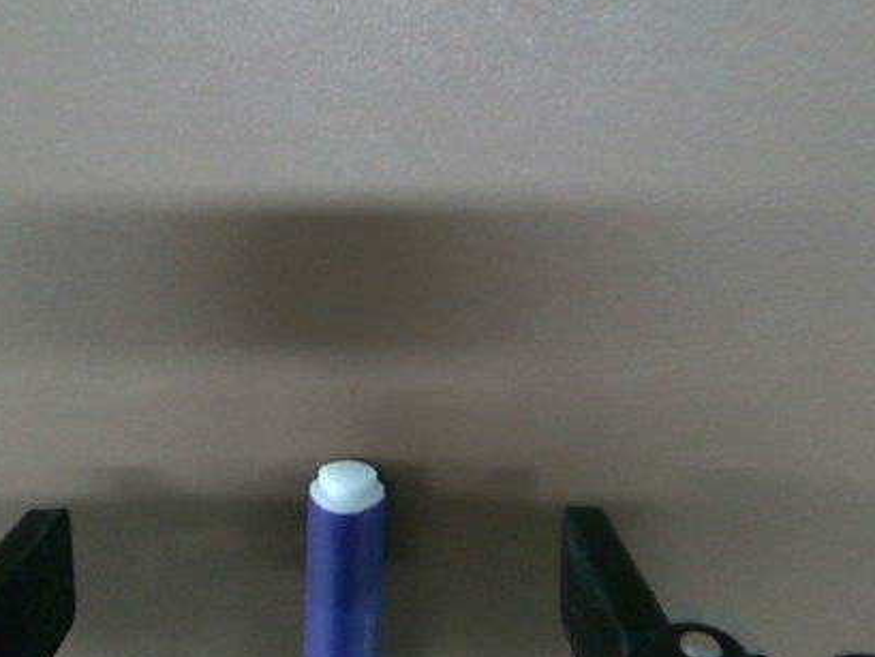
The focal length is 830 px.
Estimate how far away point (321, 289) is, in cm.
16.4
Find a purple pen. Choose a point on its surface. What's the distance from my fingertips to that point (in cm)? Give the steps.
Where the fingertips would meet: pixel (318, 528), depth ≈ 16.4 cm
Purple pen: pixel (347, 602), depth ≈ 16.1 cm
Forward = object depth - fingertip depth = 16.1 - 16.4 = -0.3 cm
Right of the fingertips ≈ 0.6 cm
Down from the fingertips ≈ 1.3 cm
Distance = √(forward² + right² + down²) = √((-0.3)² + 0.6² + 1.3²) = 1.5 cm
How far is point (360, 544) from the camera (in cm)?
15.8
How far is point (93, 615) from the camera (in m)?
0.176
